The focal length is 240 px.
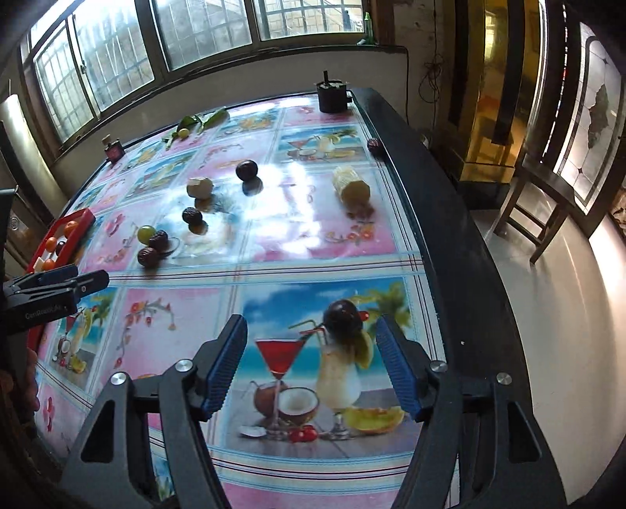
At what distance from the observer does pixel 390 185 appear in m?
0.251

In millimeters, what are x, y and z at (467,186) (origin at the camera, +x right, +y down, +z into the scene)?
(923, -417, 1150)

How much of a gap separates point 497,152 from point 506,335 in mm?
1413

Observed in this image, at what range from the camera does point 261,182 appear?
282 mm

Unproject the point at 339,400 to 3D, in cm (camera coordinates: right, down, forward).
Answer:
(1.8, 8.8, 12.9)

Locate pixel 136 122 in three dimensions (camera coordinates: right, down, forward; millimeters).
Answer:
(-1101, -860, 1046)

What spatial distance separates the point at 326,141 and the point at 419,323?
288mm

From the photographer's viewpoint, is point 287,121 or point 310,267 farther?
point 287,121

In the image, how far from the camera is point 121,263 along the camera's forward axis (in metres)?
0.232

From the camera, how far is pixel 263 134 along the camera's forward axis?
0.380 meters

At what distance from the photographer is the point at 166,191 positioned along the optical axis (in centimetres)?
31.2

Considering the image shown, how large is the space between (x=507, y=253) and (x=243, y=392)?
1.433m

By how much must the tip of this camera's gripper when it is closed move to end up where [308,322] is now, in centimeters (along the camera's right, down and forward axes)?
(-0.2, 0.9, 3.7)

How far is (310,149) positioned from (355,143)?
0.221ft

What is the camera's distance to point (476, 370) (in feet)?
0.393

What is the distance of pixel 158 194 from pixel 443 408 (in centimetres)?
40.3

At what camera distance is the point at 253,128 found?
1.340ft

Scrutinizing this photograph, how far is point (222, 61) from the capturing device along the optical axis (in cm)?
93.1

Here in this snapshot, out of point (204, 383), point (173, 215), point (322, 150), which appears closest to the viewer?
point (204, 383)

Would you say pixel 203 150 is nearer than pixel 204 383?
No

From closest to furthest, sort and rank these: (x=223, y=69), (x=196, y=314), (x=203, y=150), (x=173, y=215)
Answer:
(x=196, y=314), (x=173, y=215), (x=203, y=150), (x=223, y=69)

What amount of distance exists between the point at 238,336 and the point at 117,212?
14.79 inches

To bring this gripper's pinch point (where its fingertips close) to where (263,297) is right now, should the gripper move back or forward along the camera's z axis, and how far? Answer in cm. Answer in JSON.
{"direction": "forward", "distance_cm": 5.4}

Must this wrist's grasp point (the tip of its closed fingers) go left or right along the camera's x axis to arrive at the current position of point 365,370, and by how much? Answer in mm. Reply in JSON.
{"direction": "right", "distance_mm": 34}

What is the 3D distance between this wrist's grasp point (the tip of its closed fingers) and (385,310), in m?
0.064

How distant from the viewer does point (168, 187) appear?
317 millimetres

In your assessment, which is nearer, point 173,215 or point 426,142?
point 173,215
